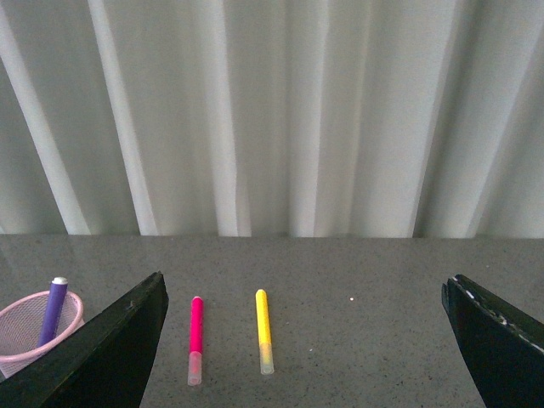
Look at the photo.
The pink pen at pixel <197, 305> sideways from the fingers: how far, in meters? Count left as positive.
0.114

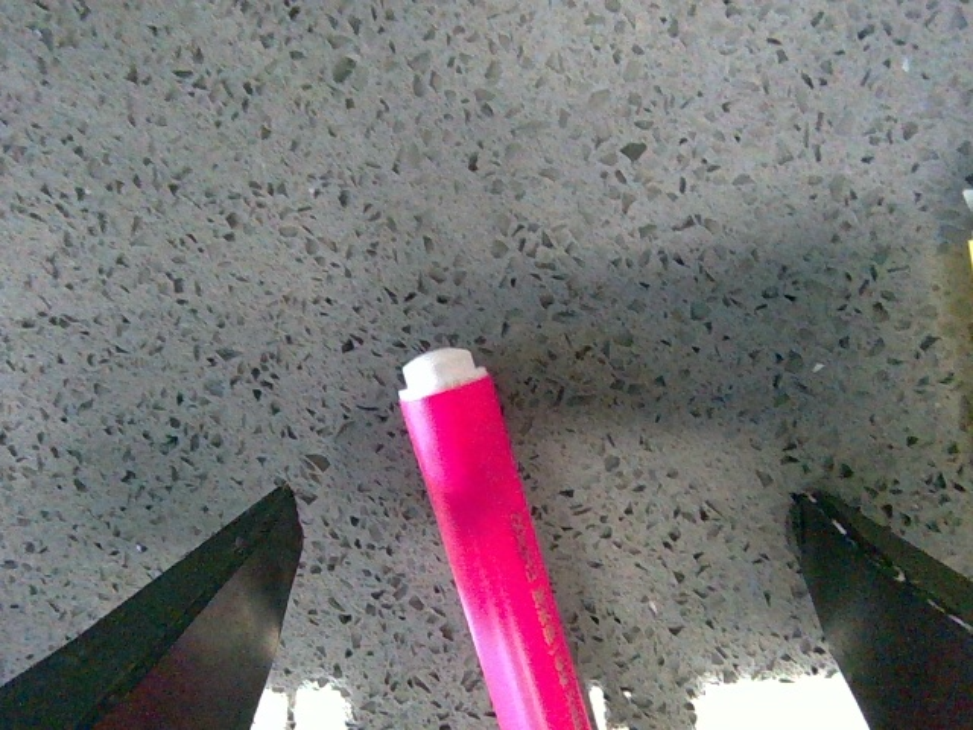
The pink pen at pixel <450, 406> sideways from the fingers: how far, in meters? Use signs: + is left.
0.013

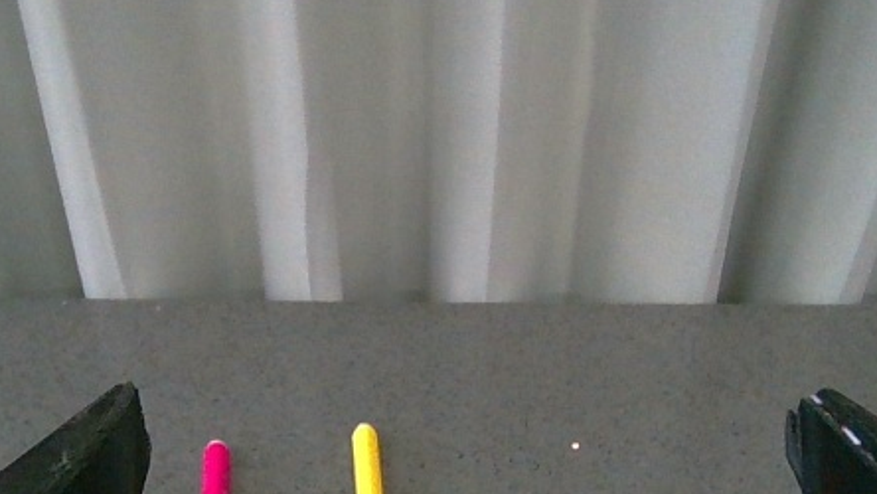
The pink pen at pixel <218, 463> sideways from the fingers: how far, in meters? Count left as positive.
0.114

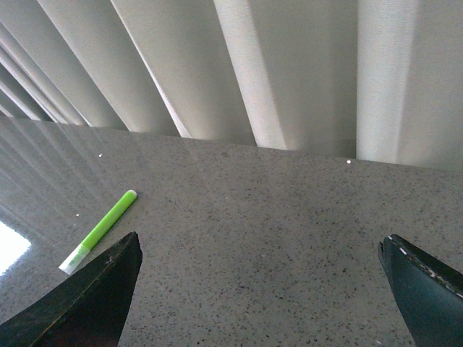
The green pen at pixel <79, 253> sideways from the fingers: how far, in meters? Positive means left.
0.200

